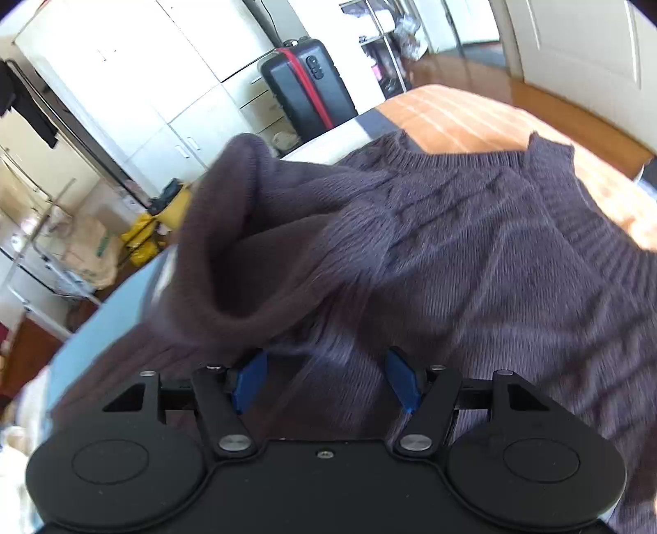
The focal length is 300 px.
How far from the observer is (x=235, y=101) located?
1.45m

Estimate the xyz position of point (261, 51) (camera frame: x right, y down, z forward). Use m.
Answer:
(-0.351, -1.310, 1.331)

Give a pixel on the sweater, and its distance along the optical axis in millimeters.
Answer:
(472,255), 158 millimeters

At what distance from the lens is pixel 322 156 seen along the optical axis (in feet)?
1.14

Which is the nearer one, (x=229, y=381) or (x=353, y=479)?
(x=353, y=479)

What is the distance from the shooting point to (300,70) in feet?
2.56

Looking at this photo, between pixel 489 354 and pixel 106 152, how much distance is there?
6.032 ft

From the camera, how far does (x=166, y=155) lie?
56.58 inches

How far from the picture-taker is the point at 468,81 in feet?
4.19

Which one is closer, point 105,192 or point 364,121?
point 364,121

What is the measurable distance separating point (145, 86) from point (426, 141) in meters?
1.64

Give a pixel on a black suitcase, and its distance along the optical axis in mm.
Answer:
(308, 86), 818 mm

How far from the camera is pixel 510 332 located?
13.0cm

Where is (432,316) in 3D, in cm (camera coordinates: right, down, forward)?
(5.4, 1.5, 14.7)

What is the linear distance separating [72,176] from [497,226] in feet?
6.67

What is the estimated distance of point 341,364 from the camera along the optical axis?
152 millimetres

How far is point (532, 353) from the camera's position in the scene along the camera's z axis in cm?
12.2

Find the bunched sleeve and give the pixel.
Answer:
[246, 229]

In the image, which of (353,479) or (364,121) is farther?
(364,121)

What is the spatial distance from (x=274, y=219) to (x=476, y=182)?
0.14 meters
